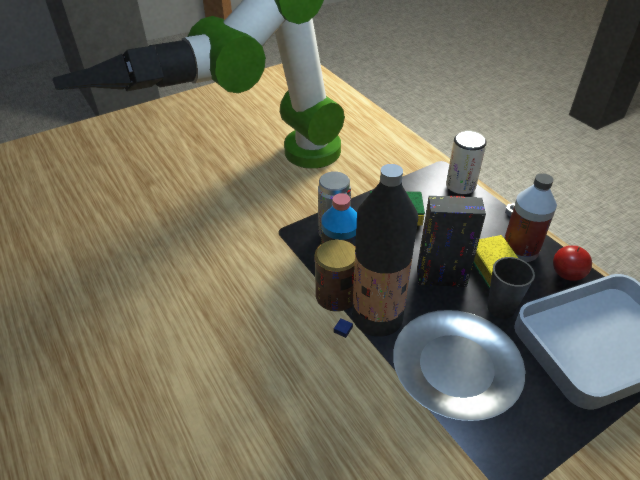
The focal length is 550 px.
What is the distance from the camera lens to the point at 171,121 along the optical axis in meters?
1.414

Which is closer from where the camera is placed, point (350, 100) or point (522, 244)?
point (522, 244)

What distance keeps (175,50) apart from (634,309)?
0.901 meters

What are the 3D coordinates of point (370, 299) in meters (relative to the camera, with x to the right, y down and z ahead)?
(0.079, 0.093, 0.856)

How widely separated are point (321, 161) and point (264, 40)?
329 mm

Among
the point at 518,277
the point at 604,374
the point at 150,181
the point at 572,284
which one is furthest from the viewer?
the point at 150,181

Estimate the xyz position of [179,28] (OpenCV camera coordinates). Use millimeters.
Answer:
(-866, -1303, 3369)

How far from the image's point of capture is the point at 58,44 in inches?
122.74

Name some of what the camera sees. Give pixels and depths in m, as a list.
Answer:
- block [343,328]: 0.914 m
- box [450,240]: 0.916 m

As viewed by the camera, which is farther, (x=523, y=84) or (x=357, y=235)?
(x=523, y=84)

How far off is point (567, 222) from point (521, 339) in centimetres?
135.6

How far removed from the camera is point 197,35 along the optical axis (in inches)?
37.35

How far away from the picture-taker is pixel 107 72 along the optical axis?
2.861ft

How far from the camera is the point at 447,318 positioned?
925 mm

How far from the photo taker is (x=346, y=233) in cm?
94.3

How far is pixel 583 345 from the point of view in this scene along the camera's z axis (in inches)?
35.24

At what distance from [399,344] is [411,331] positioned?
3.5 cm

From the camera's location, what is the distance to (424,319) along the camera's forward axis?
3.026 feet
